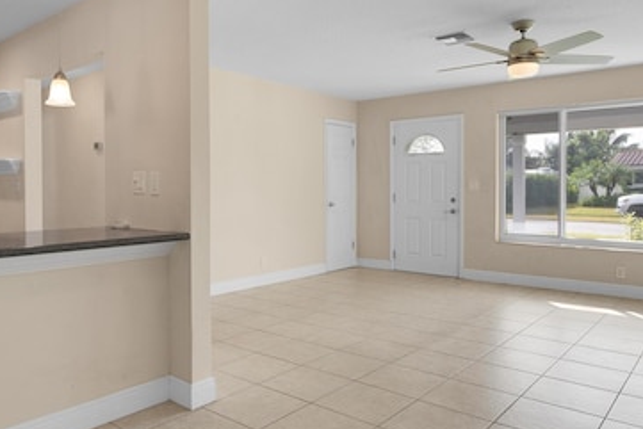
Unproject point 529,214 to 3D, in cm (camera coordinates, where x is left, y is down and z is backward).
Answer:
(-257, -1, -655)

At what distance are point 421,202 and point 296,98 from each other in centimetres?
224

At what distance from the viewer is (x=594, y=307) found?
5356mm

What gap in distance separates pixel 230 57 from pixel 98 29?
189 cm

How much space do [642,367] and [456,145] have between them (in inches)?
149

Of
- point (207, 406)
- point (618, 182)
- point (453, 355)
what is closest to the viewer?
point (207, 406)

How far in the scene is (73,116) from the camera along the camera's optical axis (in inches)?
152

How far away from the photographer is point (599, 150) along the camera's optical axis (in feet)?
19.8

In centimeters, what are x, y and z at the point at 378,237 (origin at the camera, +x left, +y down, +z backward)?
(-82, 33, -766)

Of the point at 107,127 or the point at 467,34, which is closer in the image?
the point at 107,127

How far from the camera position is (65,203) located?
394 cm

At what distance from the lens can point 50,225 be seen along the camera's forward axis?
4.10 m

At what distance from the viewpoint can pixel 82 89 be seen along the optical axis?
3.81 meters

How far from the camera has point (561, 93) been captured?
6.07 m

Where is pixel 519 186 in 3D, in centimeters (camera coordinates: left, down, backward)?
(-246, -37, -660)

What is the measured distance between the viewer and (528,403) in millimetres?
3045

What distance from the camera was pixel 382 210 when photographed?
7.59m

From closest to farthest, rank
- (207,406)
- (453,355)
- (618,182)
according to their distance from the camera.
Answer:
(207,406) < (453,355) < (618,182)

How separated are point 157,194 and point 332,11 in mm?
1927

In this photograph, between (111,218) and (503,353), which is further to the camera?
(503,353)

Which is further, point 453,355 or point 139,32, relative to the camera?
point 453,355

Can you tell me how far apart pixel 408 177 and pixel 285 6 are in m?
4.08

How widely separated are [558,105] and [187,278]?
199 inches
